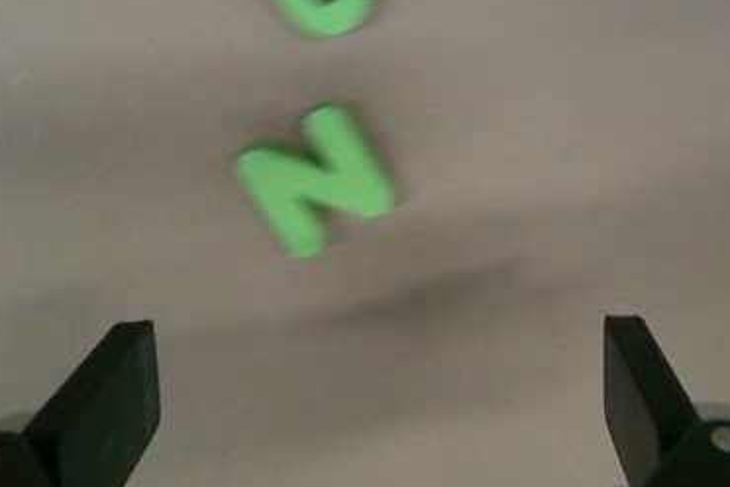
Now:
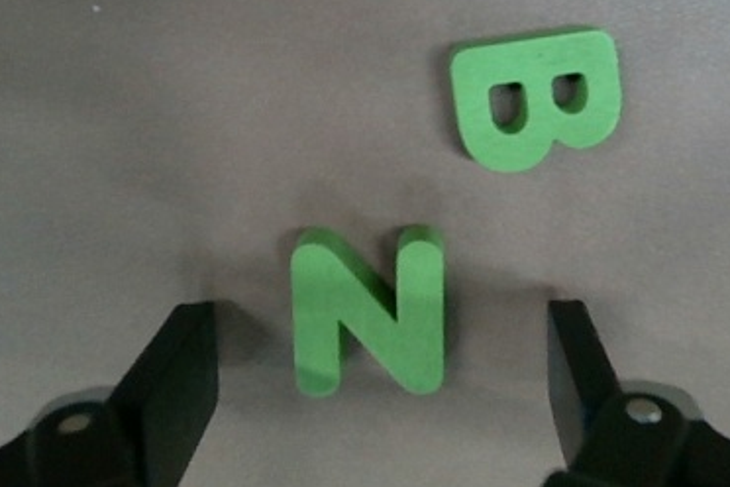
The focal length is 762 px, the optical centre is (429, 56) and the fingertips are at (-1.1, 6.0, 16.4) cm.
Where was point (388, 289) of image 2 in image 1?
[319, 154]
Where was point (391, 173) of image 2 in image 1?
[275, 79]
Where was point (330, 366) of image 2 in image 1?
[307, 228]
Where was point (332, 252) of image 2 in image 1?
[266, 153]
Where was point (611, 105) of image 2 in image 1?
out of view
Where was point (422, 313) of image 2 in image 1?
[352, 156]
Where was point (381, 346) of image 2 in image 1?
[335, 195]
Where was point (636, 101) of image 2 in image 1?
out of view
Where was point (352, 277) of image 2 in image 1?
[289, 162]
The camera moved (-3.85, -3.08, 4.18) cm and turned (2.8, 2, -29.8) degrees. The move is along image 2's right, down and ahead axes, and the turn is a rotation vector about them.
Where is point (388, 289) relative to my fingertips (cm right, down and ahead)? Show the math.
In image 1: (319, 154)
Lens distortion: small
Corrected for the turn = (319, 154) rotated by (-2.8, -2, 29.8) degrees = (248, 116)
Disparity in y = 116 - 289 = -173 px
Pixels from centre = 116 - 56 = 60 px
Depth = (focal length * move down - pixels from centre * move ahead) / disparity = (762 * (-3.08) - 60 * 4.18) / (-173) = (-2346.96 - 250.8) / (-173) = -2597.76 / (-173) = 15.0 cm
Right of the camera = (x - centre x) * depth / focal length = (388 - 429) * 15.0 / 762 = -0.8 cm
Down from the camera = (y - centre y) * depth / focal length = (289 - 56) * 15.0 / 762 = 4.6 cm
From the fingertips = (right, down, depth) - fingertips = (-0.8, 4.6, 15.0) - (-1.1, 6.0, 16.4) = (0.3, -1.4, -1.4) cm
Between the fingers? maybe
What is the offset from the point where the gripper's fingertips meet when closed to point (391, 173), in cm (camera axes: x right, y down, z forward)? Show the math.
In image 1: (275, 79)
Lens distortion: small
Corrected for the turn = (275, 79) rotated by (-2.8, -2, 29.8) degrees = (248, 28)
Disparity in y = 28 - 173 = -145 px
Pixels from centre = 28 - 56 = -28 px
Depth = (focal length * move down - pixels from centre * move ahead) / disparity = (762 * (-3.08) - (-28) * 4.18) / (-145) = (-2346.96 - (-117.04)) / (-145) = -2229.92 / (-145) = 15.4 cm
Right of the camera = (x - centre x) * depth / focal length = (391 - 429) * 15.4 / 762 = -0.8 cm
Down from the camera = (y - centre y) * depth / focal length = (173 - 56) * 15.4 / 762 = 2.4 cm
From the fingertips = (right, down, depth) - fingertips = (-0.8, 2.4, 15.4) - (-1.1, 6.0, 16.4) = (0.3, -3.6, -1.0) cm
Between the fingers? no
